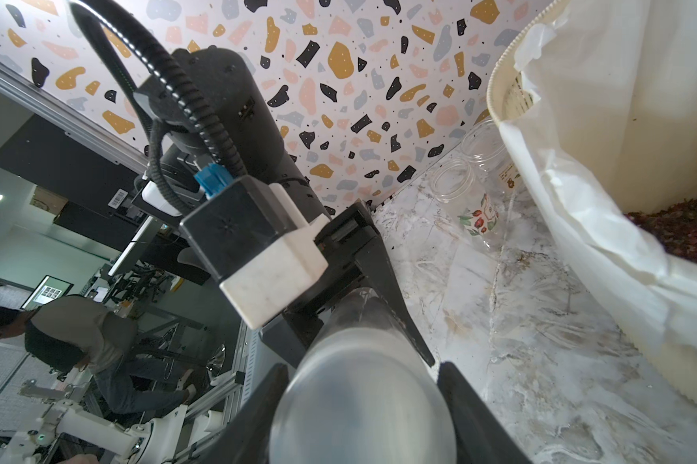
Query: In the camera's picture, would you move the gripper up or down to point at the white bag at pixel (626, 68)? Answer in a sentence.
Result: Camera frame says up.
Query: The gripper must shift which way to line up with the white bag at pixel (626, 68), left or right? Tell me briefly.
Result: Right, that's it.
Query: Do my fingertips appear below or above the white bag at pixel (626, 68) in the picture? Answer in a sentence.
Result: In the picture, the fingertips are below the white bag at pixel (626, 68).
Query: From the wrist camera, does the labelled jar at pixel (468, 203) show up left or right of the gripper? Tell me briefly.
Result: Easy: right.
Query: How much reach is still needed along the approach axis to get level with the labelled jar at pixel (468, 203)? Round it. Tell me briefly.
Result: 29 centimetres more.
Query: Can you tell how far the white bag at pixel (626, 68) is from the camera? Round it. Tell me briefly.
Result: Estimated at 22 centimetres.
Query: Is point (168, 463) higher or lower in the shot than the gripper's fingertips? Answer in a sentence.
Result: In the shot, point (168, 463) appears lower than the gripper's fingertips.
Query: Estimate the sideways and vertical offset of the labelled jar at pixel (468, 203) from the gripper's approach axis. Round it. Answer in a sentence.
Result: It's 15 centimetres right and 5 centimetres down.
